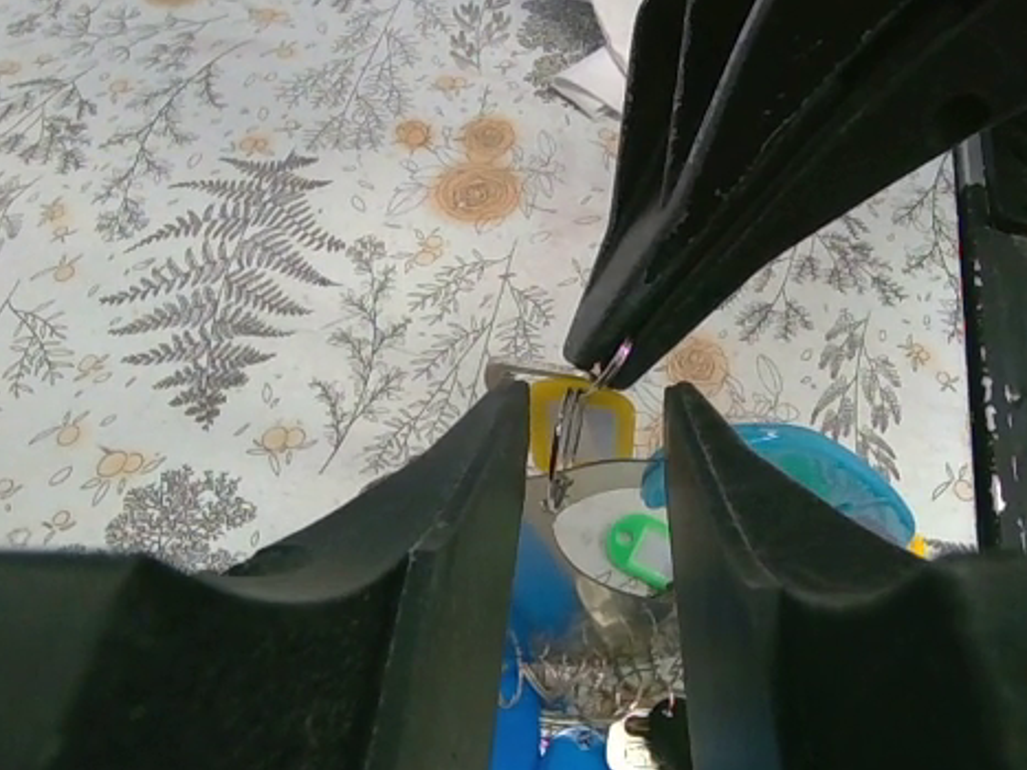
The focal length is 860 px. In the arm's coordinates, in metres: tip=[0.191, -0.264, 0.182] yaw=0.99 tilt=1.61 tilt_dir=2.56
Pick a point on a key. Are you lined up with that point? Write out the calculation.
Key: at (630, 755)
Going straight down, the gripper lands at: (588, 462)
Error right in the image ≈ 0.015 m
Error up in the image ≈ -0.018 m
Image right, in the arm's axes = (cos(yaw), sin(yaw)) = (cos(0.99), sin(0.99)) = (0.549, 0.836)
Image up, in the arm's axes = (-sin(yaw), cos(yaw)) = (-0.836, 0.549)
Move = error right * image right + error up * image up = 0.015 * (0.549, 0.836) + (-0.018) * (-0.836, 0.549) = (0.023, 0.003) m
New position = tip + move = (0.191, -0.264) + (0.023, 0.003) = (0.214, -0.261) m
Distance to move = sqrt(0.023^2 + 0.003^2) = 0.023 m
Lined up (within 0.02 m)? 0.023 >= 0.02, so no
